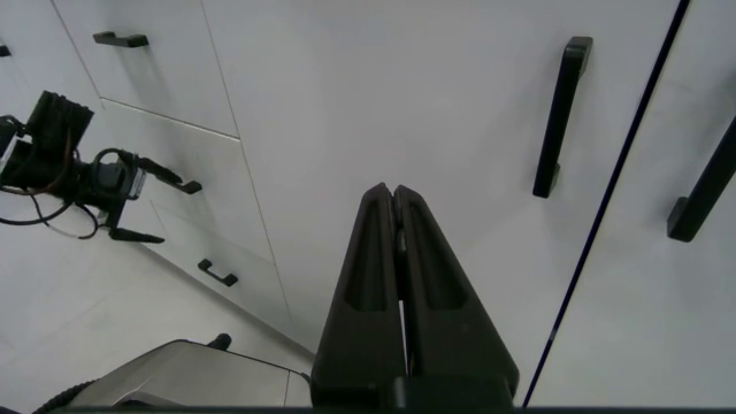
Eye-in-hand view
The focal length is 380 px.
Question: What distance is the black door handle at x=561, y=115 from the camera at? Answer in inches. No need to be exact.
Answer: 9in

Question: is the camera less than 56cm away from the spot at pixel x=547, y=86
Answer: Yes

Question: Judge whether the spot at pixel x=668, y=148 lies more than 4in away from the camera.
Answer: Yes

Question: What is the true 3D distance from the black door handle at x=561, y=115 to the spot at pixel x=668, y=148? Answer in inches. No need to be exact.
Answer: 3in

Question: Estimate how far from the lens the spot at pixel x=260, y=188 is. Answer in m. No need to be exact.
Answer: 0.50m

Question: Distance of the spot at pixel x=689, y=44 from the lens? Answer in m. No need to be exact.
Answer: 0.19m

